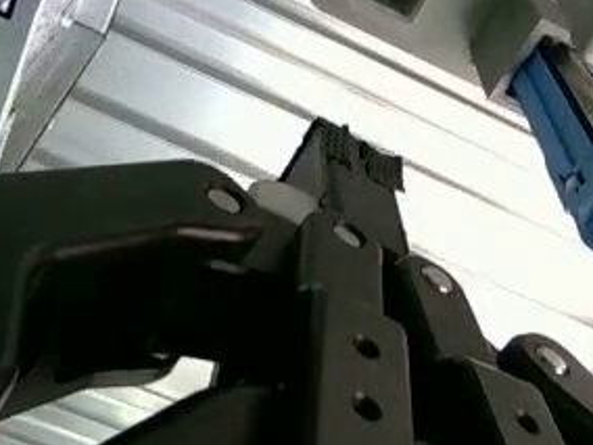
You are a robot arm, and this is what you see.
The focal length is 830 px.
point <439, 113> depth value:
15.0 in
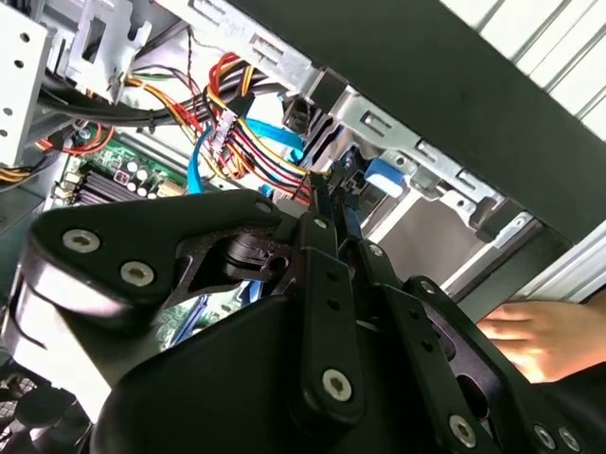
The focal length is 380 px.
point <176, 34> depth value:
10.8 in
